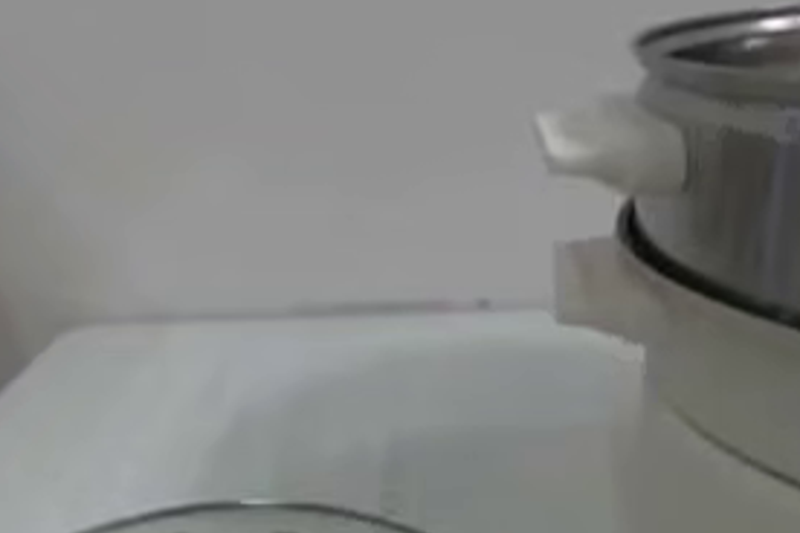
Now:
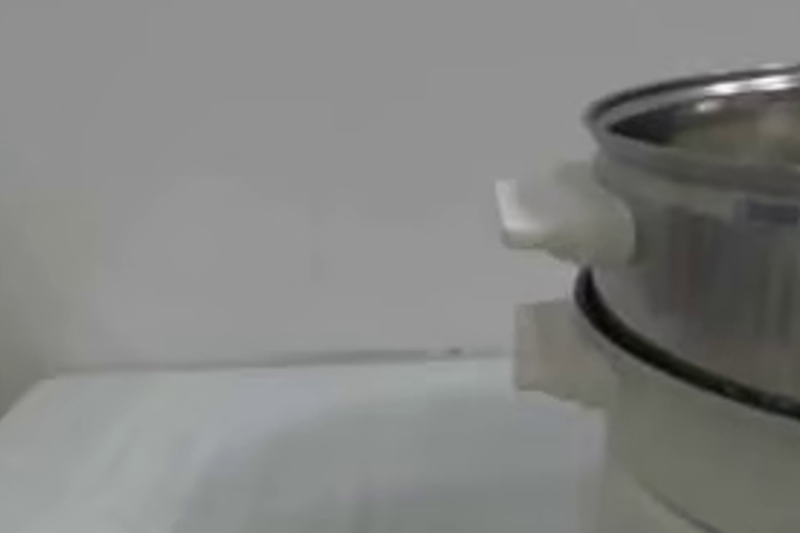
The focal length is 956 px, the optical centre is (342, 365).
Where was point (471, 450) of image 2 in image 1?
[501, 398]
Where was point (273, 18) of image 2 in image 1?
out of view
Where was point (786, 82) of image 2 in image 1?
out of view
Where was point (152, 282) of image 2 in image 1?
[177, 231]
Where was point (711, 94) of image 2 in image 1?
[759, 30]
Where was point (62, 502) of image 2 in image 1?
[90, 446]
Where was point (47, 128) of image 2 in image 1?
[73, 74]
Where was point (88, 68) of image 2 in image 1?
[114, 11]
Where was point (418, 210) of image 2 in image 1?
[448, 158]
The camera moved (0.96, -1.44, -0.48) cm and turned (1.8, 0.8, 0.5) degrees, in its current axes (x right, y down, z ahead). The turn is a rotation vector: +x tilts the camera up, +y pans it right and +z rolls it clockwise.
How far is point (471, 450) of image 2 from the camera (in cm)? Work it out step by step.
In image 1: (501, 398)
Lens distortion: small
Corrected for the turn = (501, 398) rotated by (-1.8, -0.8, -0.5) degrees = (488, 427)
Shift in y = 427 - 450 = -23 px
Pixels from centre = 427 - 365 = 62 px
Depth = (focal length * move down - pixels from centre * move ahead) / shift = (956 * (-1.44) - 62 * (-0.48)) / (-23) = (-1376.64 - (-29.76)) / (-23) = -1346.88 / (-23) = 58.6 cm
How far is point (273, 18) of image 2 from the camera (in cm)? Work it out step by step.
In image 1: out of view, so can't triangulate
Depth: about 65.3 cm
